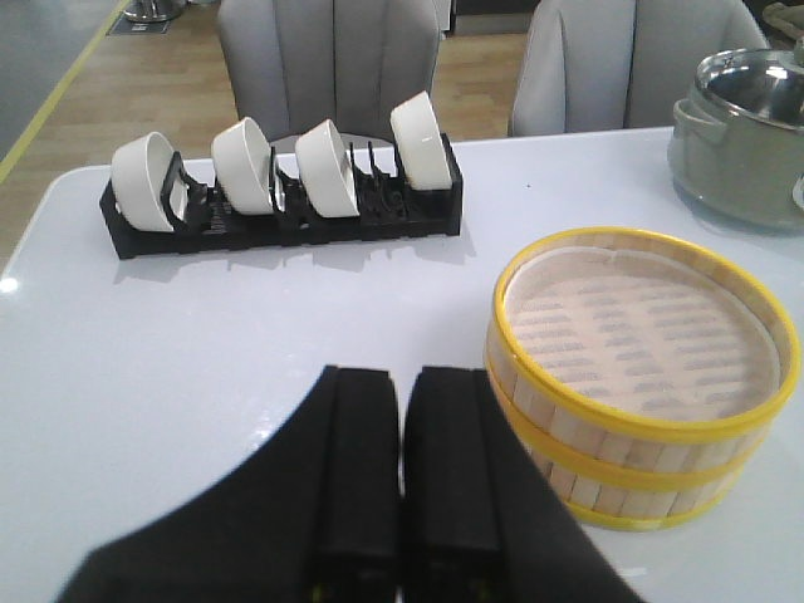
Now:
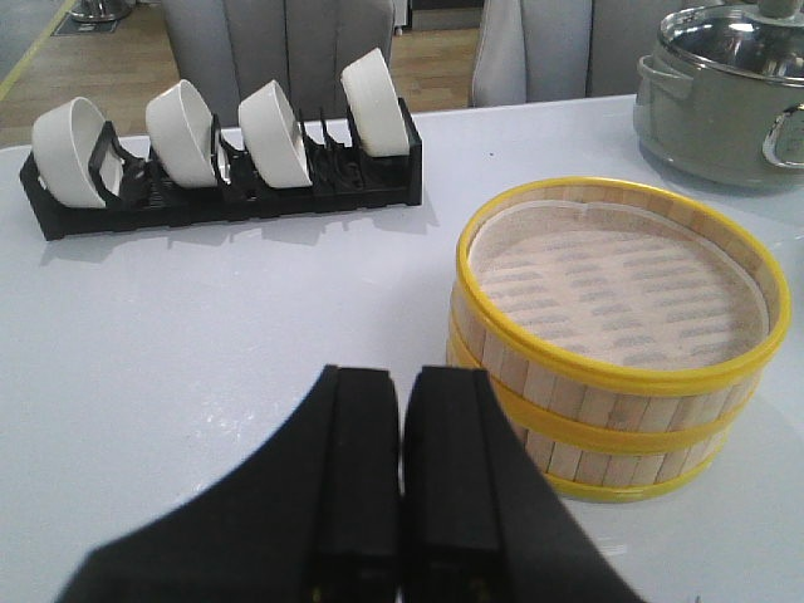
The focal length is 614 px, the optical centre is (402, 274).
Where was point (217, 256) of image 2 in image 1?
[272, 280]
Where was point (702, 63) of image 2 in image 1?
[735, 111]
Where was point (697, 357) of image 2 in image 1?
[711, 405]
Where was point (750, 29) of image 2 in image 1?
[784, 76]
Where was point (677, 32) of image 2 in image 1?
[714, 74]
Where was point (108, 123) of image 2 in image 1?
[177, 154]
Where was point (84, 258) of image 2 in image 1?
[154, 277]
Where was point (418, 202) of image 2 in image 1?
[457, 233]
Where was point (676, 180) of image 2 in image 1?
[707, 217]
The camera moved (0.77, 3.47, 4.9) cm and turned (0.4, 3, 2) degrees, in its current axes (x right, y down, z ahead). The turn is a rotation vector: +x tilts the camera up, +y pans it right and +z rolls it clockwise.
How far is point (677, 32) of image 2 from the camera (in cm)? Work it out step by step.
Same point in image 1: (714, 74)
Lens distortion: small
Corrected for the turn = (714, 74) rotated by (-0.4, -3, -2) degrees = (667, 74)
Shift in y = 74 - 32 = 42 px
Pixels from centre = 74 - 274 = -200 px
Depth = (focal length × move down - pixels from centre × move ahead) / shift = (614 × 3.47 - (-200) × 4.9) / 42 = (2130.58 - (-980)) / 42 = 3110.58 / 42 = 74.1 cm
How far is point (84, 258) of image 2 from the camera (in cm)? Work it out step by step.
Same point in image 1: (154, 277)
Lens distortion: small
Corrected for the turn = (154, 277) rotated by (-0.4, -3, -2) degrees = (116, 291)
Shift in y = 291 - 258 = 33 px
Pixels from centre = 291 - 274 = 17 px
Depth = (focal length × move down - pixels from centre × move ahead) / shift = (614 × 3.47 - 17 × 4.9) / 33 = (2130.58 - 83.3) / 33 = 2047.28 / 33 = 62.0 cm
